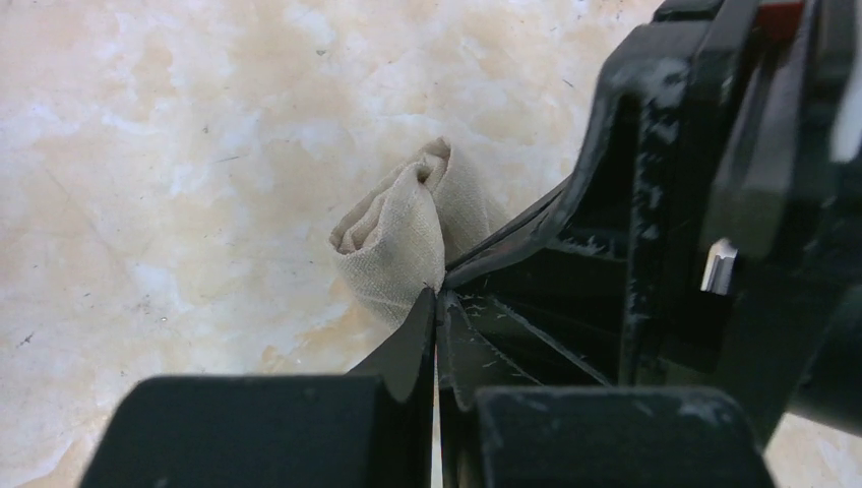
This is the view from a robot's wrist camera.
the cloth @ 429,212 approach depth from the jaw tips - 1.0 in
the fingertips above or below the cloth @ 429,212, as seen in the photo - below
